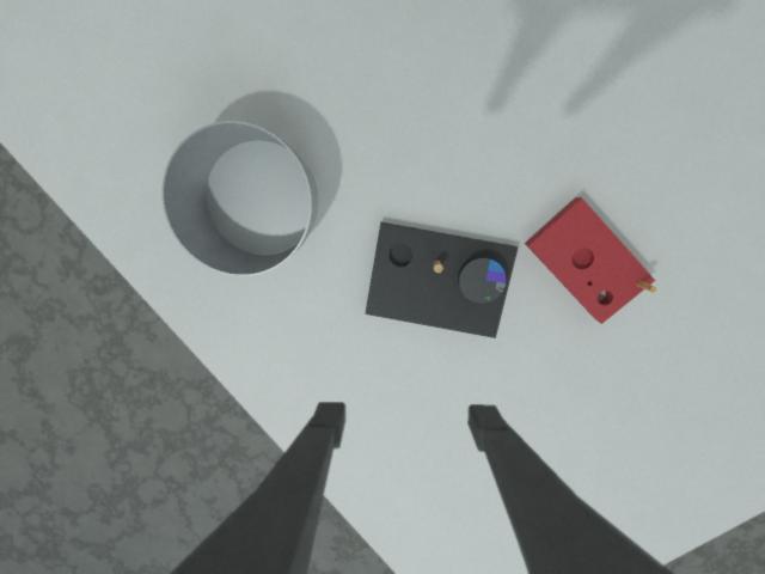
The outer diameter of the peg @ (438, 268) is 0.7 centimetres.
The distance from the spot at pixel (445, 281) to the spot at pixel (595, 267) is 12.5 centimetres.
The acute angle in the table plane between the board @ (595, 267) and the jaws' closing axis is 45°.
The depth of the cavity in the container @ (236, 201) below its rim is 5.7 centimetres.
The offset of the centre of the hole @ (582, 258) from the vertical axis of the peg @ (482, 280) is 8.5 centimetres.
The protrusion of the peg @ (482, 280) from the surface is 1.3 centimetres.
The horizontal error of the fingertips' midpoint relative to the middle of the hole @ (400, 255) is 1.6 centimetres.
